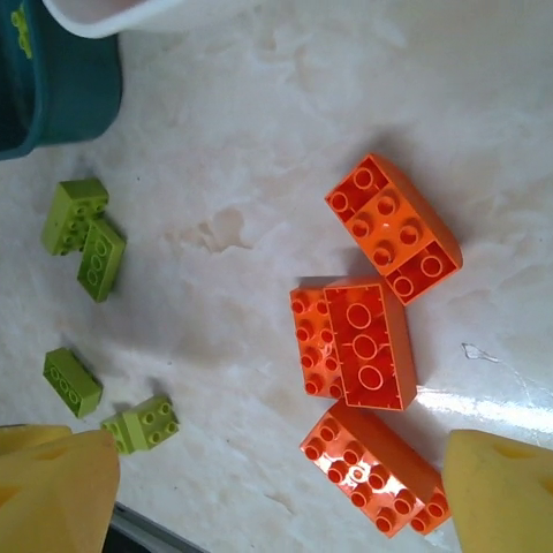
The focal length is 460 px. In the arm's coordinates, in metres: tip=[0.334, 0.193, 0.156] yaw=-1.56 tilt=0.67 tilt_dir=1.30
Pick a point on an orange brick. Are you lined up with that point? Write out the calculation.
Orange brick: at (368, 317)
Spot straight below the gripper: (473, 288)
Error right in the image: about -0.040 m
Error up in the image: about -0.016 m
Image right, in the arm's axes = (cos(yaw), sin(yaw)) = (cos(-1.56), sin(-1.56)) = (0.011, -1.000)
Image up, in the arm's axes = (-sin(yaw), cos(yaw)) = (1.000, 0.011)
Move = error right * image right + error up * image up = -0.040 * (0.011, -1.000) + (-0.016) * (1.000, 0.011) = (-0.016, 0.040) m
Target = tip + move = (0.334, 0.193) + (-0.016, 0.040) = (0.318, 0.233) m
Length of the move = sqrt((-0.016)^2 + 0.040^2) = 0.043 m
Lined up (within 0.02 m)? 0.043 >= 0.02, so no
